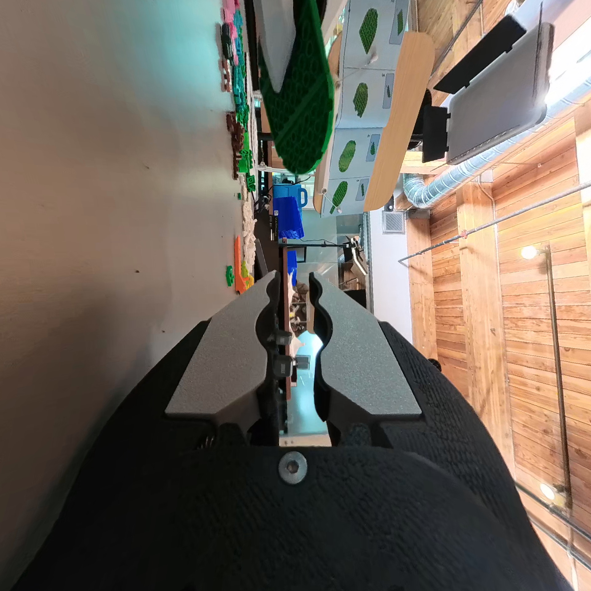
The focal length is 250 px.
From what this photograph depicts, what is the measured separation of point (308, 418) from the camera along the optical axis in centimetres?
408.0

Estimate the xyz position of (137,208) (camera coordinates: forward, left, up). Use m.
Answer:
(0.085, 0.054, 0.030)

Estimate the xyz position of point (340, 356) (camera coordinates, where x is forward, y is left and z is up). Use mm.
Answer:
(80, -15, -20)

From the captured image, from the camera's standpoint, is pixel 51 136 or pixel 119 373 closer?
pixel 51 136

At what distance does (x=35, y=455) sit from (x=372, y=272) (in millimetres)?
4426

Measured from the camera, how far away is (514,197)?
2765mm

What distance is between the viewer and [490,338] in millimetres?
2918

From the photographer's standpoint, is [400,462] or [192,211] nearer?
[400,462]

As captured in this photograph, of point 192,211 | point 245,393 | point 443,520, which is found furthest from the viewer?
point 192,211

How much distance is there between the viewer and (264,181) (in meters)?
1.979

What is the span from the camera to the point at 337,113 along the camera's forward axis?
0.485m

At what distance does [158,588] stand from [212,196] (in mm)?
201

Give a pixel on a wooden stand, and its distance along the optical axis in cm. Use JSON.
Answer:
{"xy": [401, 111], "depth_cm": 53.7}

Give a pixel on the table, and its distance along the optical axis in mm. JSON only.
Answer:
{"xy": [96, 160], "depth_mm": 66}

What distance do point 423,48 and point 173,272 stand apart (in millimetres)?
662

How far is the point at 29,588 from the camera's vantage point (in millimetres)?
39

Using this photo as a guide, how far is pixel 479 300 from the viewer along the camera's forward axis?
294.0cm

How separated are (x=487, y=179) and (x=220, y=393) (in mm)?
4063

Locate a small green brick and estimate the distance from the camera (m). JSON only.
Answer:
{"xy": [229, 275], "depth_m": 0.244}

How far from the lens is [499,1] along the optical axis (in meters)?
2.885
